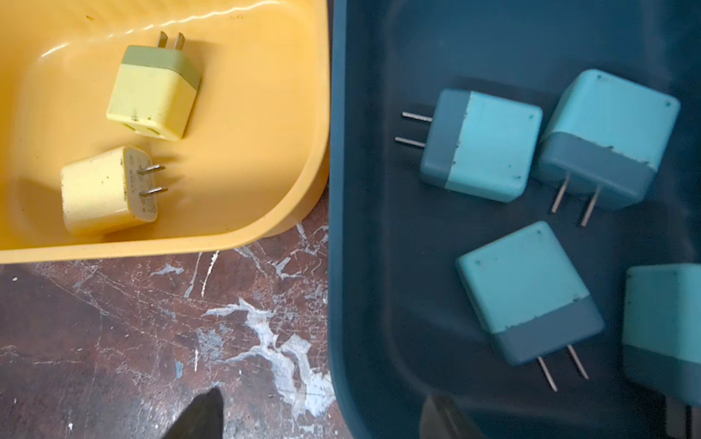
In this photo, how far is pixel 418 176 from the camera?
0.197 meters

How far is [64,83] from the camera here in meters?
0.238

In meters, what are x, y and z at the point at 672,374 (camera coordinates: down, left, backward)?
(0.051, -0.116, -0.146)

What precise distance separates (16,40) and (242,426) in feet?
0.901

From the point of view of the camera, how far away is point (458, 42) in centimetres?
20.3

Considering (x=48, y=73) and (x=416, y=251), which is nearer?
(x=416, y=251)

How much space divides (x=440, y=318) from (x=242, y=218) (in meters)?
0.118

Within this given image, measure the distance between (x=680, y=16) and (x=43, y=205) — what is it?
371mm

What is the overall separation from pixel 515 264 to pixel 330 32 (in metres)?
0.120

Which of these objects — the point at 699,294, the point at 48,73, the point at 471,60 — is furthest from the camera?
the point at 48,73

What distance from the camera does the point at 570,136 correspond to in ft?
0.545

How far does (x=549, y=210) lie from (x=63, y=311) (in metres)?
0.286

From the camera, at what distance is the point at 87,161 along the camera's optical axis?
198mm

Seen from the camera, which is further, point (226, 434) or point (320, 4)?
point (226, 434)

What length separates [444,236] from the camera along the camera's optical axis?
0.632 feet

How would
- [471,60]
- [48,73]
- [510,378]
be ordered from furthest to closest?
[48,73]
[471,60]
[510,378]

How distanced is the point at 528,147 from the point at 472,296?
0.066 m

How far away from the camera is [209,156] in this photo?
0.217 meters

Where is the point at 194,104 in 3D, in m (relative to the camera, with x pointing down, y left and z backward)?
(-0.068, 0.100, -0.222)

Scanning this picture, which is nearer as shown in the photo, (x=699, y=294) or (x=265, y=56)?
(x=699, y=294)

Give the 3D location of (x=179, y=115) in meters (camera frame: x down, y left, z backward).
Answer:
(-0.058, 0.102, -0.208)

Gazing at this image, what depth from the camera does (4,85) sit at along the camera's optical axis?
0.228 metres

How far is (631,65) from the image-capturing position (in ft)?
0.624
